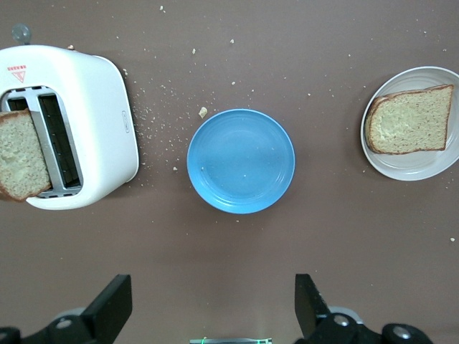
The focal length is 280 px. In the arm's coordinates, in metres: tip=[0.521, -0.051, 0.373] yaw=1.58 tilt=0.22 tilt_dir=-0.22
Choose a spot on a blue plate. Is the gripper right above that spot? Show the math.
Blue plate: at (241, 154)
Where the gripper would land: (236, 148)
Error right in the picture: about 0.010 m
Error up in the picture: about -0.011 m
Picture right, in the arm's axes = (cos(yaw), sin(yaw)) = (cos(1.58), sin(1.58)) = (-0.009, 1.000)
Picture up, in the arm's axes = (-sin(yaw), cos(yaw)) = (-1.000, -0.009)
Move = error right * picture right + error up * picture up = 0.010 * (-0.009, 1.000) + (-0.011) * (-1.000, -0.009) = (0.011, 0.010) m
Goal = tip + move = (0.521, -0.051) + (0.011, 0.010) = (0.532, -0.041) m
Distance to move = sqrt(0.011^2 + 0.010^2) = 0.015 m
Lined up (within 0.02 m)? 0.015 < 0.02, so yes
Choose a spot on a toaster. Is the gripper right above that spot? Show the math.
Toaster: at (72, 91)
Where the gripper would land: (236, 148)
Error right in the picture: about -0.203 m
Error up in the picture: about 0.109 m
Picture right, in the arm's axes = (cos(yaw), sin(yaw)) = (cos(1.58), sin(1.58)) = (-0.009, 1.000)
Picture up, in the arm's axes = (-sin(yaw), cos(yaw)) = (-1.000, -0.009)
Move = error right * picture right + error up * picture up = -0.203 * (-0.009, 1.000) + 0.109 * (-1.000, -0.009) = (-0.107, -0.204) m
Goal = tip + move = (0.521, -0.051) + (-0.107, -0.204) = (0.414, -0.255) m
Distance to move = sqrt((-0.107)^2 + (-0.204)^2) = 0.230 m
Lined up (within 0.02 m)? 0.230 >= 0.02, so no
